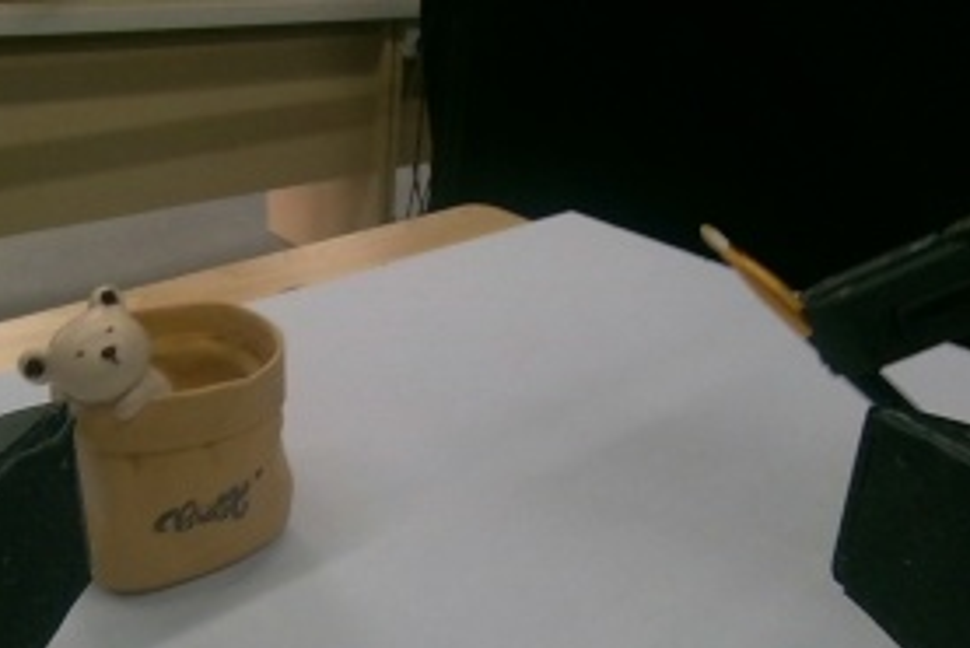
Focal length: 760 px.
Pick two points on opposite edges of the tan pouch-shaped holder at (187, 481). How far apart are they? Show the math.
Physical size ~ 9.7 cm
Opposite edges: (173, 310), (193, 575)
Size in the image = sqrt((193 - 173)**2 + (575 - 310)**2) = 266 px
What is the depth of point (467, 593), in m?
0.271
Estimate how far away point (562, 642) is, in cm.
25.4
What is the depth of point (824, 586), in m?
0.281
